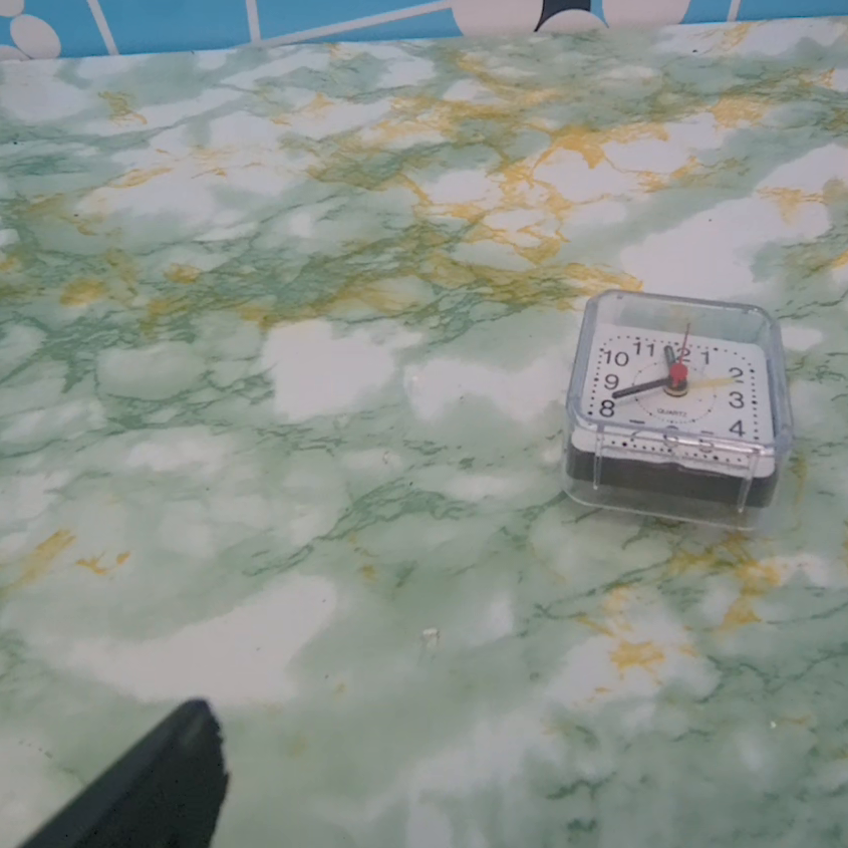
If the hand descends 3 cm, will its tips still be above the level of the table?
yes

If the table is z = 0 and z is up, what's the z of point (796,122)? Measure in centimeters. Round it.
approximately 0 cm

